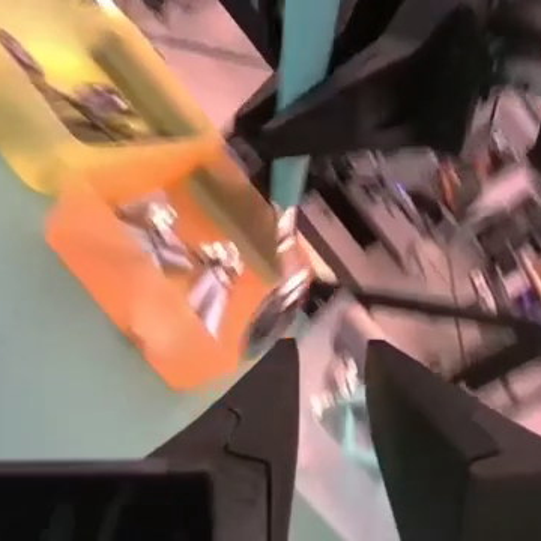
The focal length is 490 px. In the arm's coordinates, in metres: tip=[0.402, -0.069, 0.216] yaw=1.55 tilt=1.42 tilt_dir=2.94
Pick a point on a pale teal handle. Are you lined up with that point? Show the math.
Pale teal handle: pixel (304, 23)
Where the gripper would land if lowered vertically: left of the picture
Error right in the picture: about -0.049 m (measured parallel to the ground, though from here the point appears right of the landing spot)
Error up in the picture: about 0.084 m
Picture right, in the arm's axes = (cos(yaw), sin(yaw)) = (cos(1.55), sin(1.55)) = (0.021, 1.000)
Picture up, in the arm's axes = (-sin(yaw), cos(yaw)) = (-1.000, 0.021)
Move = error right * picture right + error up * picture up = -0.049 * (0.021, 1.000) + 0.084 * (-1.000, 0.021) = (-0.085, -0.047) m
Goal = tip + move = (0.402, -0.069) + (-0.085, -0.047) = (0.317, -0.116) m
Length of the move = sqrt((-0.085)^2 + (-0.047)^2) = 0.097 m
Lined up (within 0.02 m)? 0.097 >= 0.02, so no
